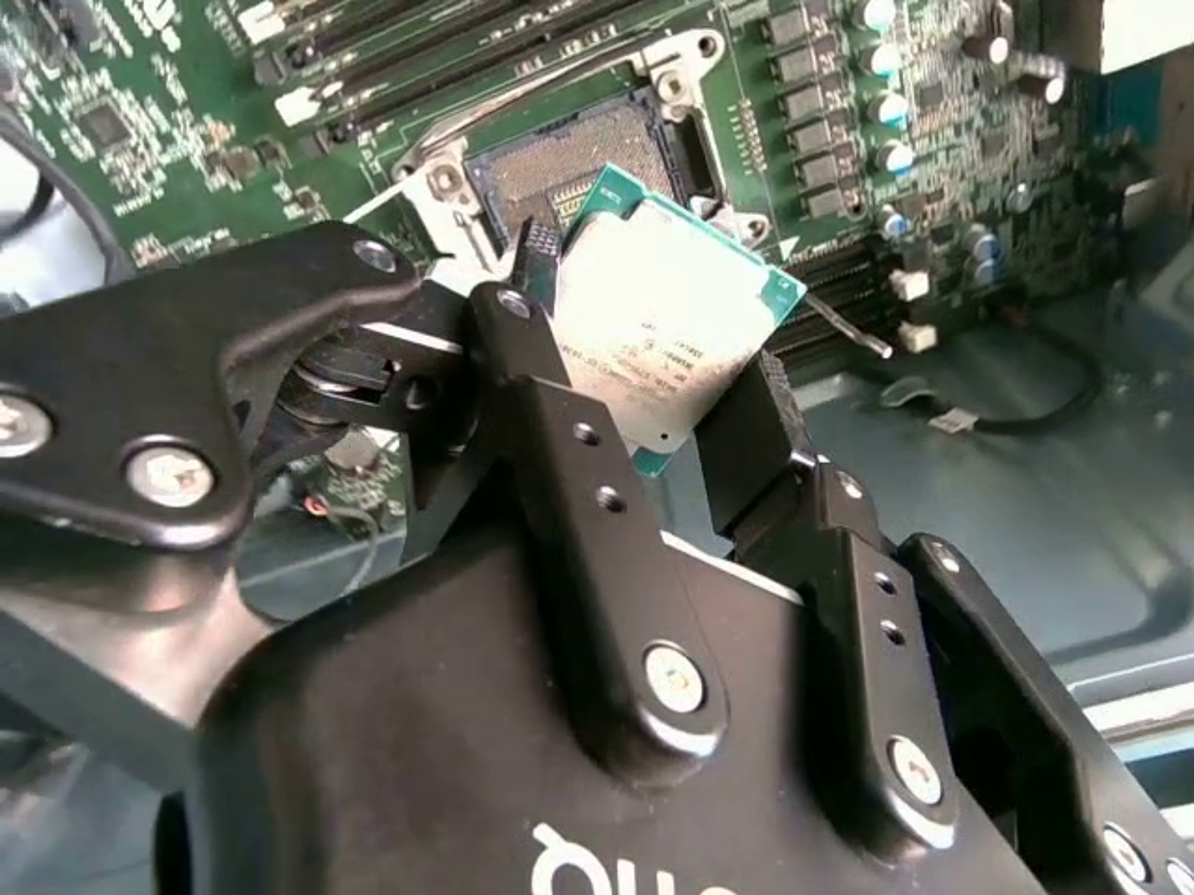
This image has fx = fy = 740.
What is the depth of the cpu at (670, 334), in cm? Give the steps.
True size ~ 4.3 cm
Edge pixels: (559, 263), (733, 375)
Apparent size = sqrt((733 - 559)**2 + (375 - 263)**2) = 207 px
Distance = focal length * true size / apparent size = 740 * 4.3 / 207 = 15.4 cm
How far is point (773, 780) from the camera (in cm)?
7.1
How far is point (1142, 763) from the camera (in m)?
0.151
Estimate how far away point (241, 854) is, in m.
0.049
